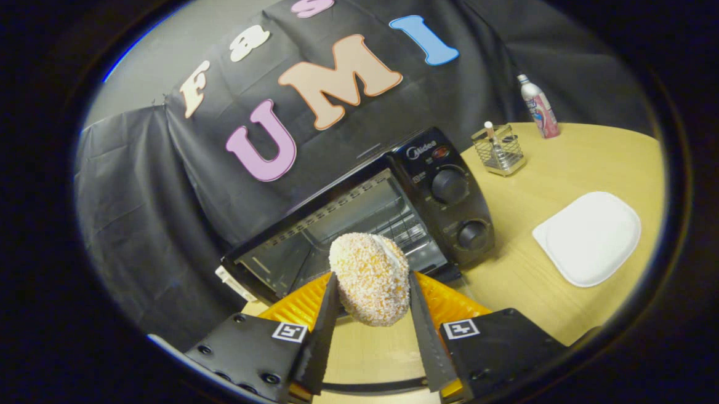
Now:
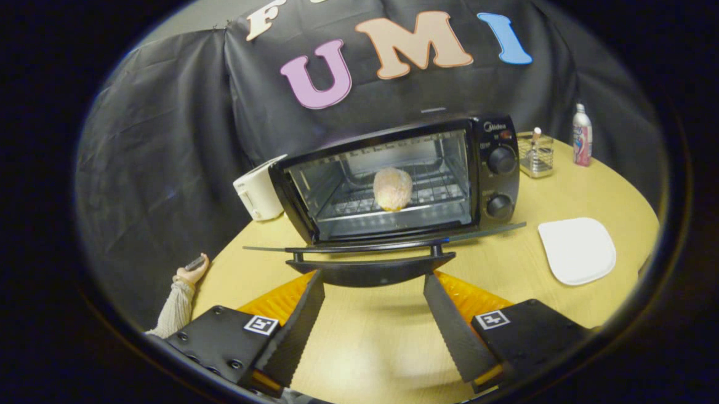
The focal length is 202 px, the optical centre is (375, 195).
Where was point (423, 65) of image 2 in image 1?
[356, 101]
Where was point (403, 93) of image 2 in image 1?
[348, 138]
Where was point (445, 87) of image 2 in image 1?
[387, 114]
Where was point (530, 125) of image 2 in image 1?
[483, 121]
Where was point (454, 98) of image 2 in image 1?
[396, 126]
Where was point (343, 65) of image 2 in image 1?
[281, 127]
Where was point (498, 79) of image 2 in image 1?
[435, 86]
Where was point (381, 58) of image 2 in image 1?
[313, 108]
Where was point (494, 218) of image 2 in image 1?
[471, 251]
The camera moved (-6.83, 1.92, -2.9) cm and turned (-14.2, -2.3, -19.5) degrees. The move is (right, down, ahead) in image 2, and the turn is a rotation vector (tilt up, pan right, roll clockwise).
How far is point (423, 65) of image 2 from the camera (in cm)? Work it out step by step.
In image 1: (356, 101)
Lens distortion: too large to triangulate
Depth ≈ 53.7 cm
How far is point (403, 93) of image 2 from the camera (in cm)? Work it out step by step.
In image 1: (348, 138)
Lens distortion: too large to triangulate
Depth ≈ 61.7 cm
